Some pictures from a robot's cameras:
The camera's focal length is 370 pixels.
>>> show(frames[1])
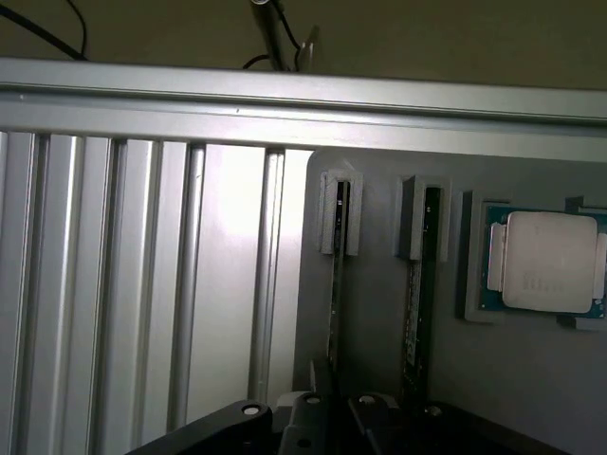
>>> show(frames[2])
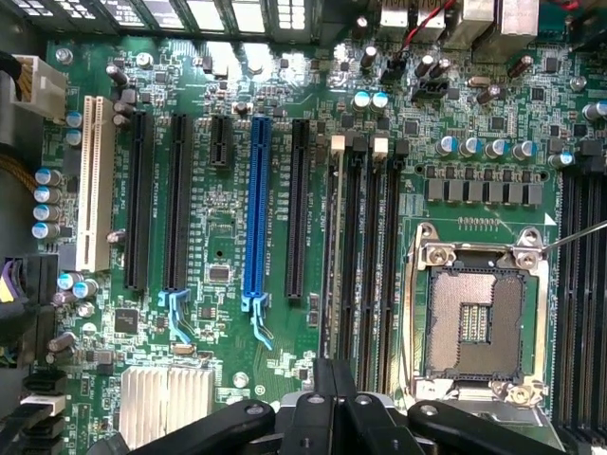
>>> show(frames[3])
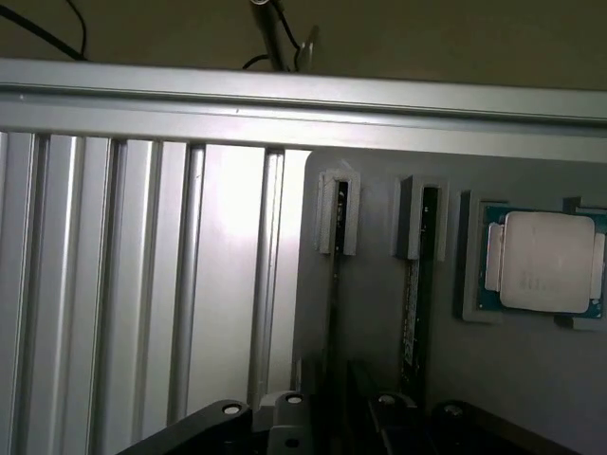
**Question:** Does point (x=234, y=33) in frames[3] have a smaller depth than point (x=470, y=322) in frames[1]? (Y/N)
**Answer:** N

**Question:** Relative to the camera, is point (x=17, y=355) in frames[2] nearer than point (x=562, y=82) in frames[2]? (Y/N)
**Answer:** Y

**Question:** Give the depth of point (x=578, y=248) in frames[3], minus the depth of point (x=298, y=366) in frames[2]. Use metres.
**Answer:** -0.039 m

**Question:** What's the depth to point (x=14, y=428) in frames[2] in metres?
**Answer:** 0.173 m

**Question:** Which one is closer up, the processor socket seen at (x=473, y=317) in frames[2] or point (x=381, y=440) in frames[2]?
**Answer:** Point (x=381, y=440) in frames[2]

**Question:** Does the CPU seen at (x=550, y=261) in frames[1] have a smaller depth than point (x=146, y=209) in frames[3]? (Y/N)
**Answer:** Y

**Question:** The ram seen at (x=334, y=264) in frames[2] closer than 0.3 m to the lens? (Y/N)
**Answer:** Y

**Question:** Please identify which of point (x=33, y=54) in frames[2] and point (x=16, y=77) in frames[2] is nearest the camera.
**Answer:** Point (x=16, y=77) in frames[2]

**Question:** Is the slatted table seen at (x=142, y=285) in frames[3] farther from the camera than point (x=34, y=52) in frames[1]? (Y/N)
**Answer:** N

